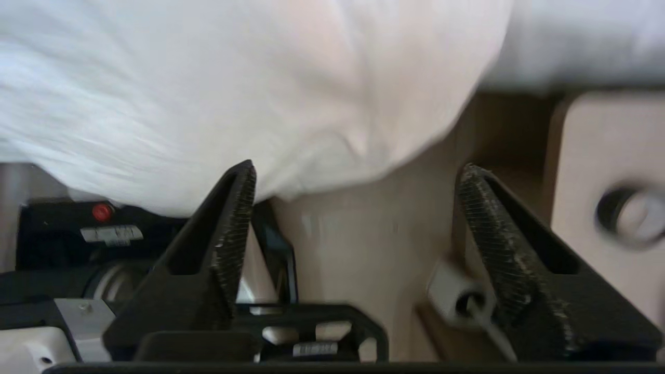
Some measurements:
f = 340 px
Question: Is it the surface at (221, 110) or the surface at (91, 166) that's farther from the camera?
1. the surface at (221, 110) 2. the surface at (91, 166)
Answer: 2

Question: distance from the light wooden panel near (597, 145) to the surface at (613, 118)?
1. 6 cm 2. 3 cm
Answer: 2

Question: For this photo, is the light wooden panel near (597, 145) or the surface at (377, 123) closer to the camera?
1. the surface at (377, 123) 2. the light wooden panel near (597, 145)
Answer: 1

